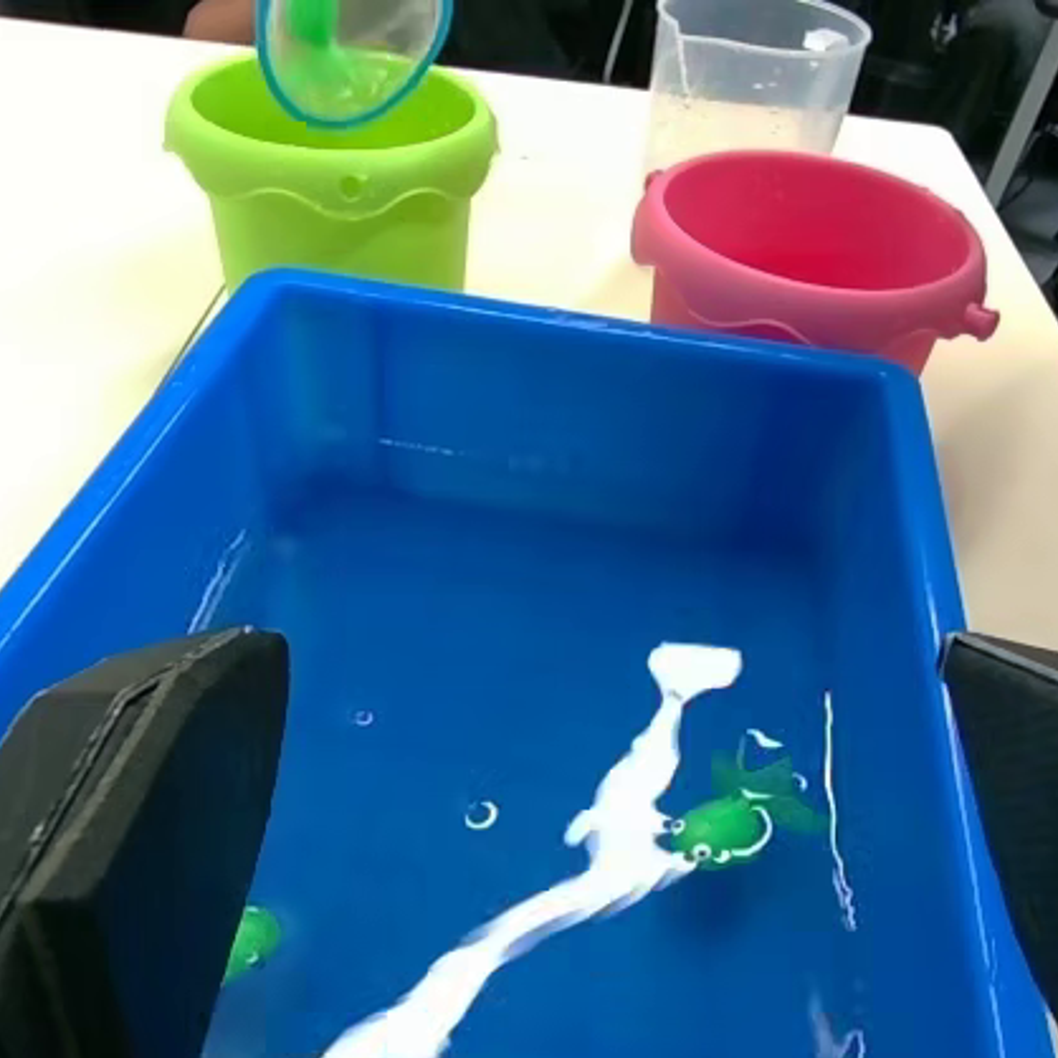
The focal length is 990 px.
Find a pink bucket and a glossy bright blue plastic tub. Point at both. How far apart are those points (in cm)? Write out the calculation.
Pink bucket: pixel (773, 226), depth ≈ 37.3 cm
Glossy bright blue plastic tub: pixel (479, 499), depth ≈ 30.0 cm
Gap across the image ≈ 15.2 cm
Depth gap = 37.3 - 30.0 = 7.3 cm
Straight-line distance = sqrt(gap across the image^2 + depth gap^2) = sqrt(15.2^2 + 7.3^2) = 16.9 cm
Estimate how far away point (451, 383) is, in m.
0.280
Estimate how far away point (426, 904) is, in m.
0.208
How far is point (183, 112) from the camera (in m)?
0.317
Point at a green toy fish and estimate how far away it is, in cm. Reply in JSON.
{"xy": [727, 828], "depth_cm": 22.3}
